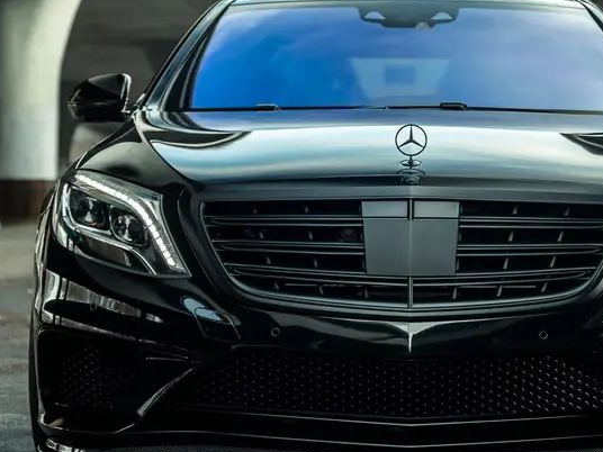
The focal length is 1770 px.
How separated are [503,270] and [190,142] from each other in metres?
1.17

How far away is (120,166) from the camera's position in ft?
17.8

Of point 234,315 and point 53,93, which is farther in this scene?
point 53,93

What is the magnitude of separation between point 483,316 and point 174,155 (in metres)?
1.14

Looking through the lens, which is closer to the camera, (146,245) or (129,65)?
(146,245)

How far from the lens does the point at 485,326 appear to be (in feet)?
16.0

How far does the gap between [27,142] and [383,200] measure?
26.1 metres

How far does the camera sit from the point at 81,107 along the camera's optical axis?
6571 mm

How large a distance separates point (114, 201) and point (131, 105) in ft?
5.27

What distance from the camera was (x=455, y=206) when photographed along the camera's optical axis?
16.6ft

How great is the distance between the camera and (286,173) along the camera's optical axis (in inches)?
204

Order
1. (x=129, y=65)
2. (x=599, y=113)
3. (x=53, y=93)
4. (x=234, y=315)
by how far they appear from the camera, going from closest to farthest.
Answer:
(x=234, y=315)
(x=599, y=113)
(x=53, y=93)
(x=129, y=65)

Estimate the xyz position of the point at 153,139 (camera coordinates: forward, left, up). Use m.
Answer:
(5.66, 0.47, 0.27)

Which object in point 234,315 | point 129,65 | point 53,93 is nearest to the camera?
point 234,315

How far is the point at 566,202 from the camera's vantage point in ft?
16.6

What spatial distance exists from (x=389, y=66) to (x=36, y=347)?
1936mm

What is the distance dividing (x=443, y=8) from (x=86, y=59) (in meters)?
57.7

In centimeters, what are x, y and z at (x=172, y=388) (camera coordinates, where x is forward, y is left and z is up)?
(499, 36, -46)

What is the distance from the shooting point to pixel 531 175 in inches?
203

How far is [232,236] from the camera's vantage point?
5.12 m

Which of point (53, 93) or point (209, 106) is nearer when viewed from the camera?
point (209, 106)

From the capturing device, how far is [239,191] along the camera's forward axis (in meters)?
5.13

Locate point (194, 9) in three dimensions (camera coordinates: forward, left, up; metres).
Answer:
(42.99, 2.59, 5.24)
